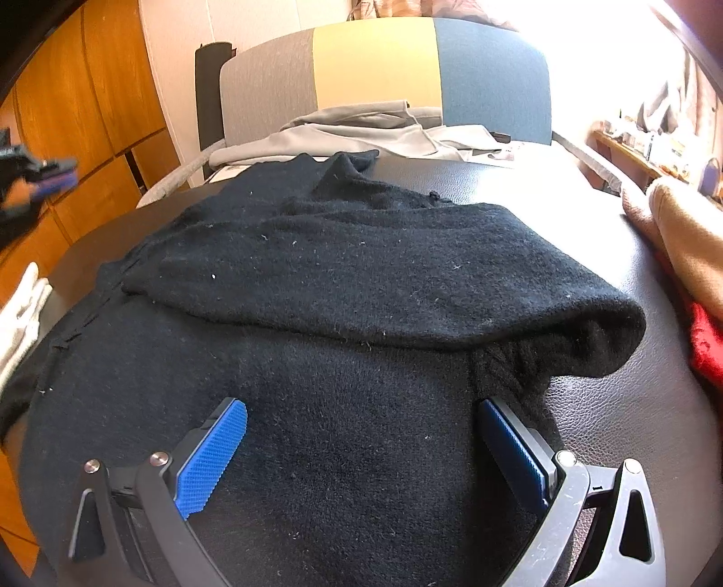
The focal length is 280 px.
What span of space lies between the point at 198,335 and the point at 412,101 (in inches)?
33.08

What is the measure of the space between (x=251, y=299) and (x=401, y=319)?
0.089 metres

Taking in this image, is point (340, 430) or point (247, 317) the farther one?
point (247, 317)

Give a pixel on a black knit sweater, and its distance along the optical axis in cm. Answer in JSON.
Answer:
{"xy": [362, 271], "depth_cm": 15.7}

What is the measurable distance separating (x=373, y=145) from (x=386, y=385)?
596 mm

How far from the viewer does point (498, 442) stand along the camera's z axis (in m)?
0.085

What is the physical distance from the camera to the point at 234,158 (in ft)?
2.146

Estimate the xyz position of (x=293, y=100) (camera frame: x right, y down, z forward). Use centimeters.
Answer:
(-21.0, -68.7, 66.5)

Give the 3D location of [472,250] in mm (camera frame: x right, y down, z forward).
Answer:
(66, -38, 149)

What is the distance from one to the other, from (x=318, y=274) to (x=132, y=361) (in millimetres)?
146

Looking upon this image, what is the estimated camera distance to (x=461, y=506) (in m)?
0.083

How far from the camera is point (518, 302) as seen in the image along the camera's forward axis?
116mm

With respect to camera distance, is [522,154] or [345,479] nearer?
[345,479]

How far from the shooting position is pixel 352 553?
7.6 cm

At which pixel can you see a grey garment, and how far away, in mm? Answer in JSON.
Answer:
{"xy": [362, 131], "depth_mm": 602}

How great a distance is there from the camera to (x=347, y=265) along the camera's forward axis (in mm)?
162

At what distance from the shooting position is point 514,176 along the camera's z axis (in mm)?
277

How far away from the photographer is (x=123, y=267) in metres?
0.226

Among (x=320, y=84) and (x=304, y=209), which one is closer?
(x=304, y=209)
